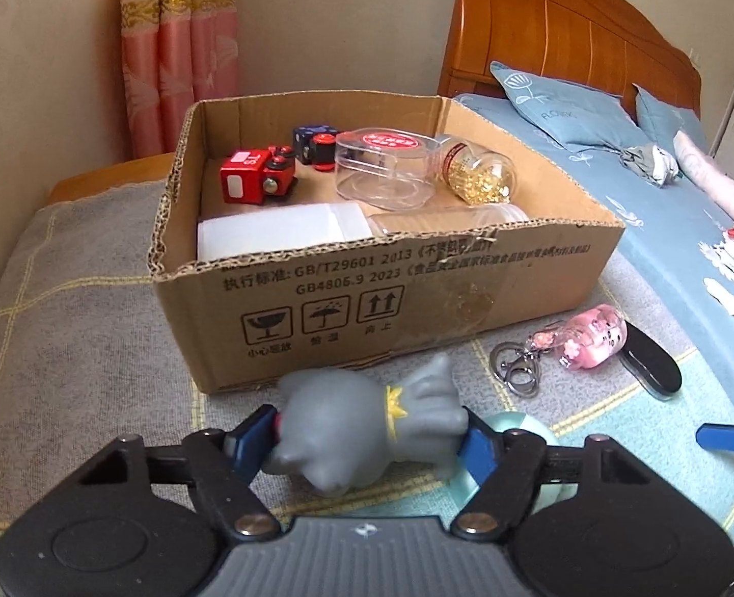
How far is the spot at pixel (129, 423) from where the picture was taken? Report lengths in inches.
5.9 inches
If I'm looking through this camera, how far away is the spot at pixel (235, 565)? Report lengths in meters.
0.045 meters
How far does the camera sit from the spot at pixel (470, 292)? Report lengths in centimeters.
18.0 centimeters
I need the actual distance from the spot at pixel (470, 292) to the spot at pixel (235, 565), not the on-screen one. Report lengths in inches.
6.2 inches
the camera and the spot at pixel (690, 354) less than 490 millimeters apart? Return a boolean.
True
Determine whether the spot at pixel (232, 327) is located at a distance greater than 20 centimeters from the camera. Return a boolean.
False
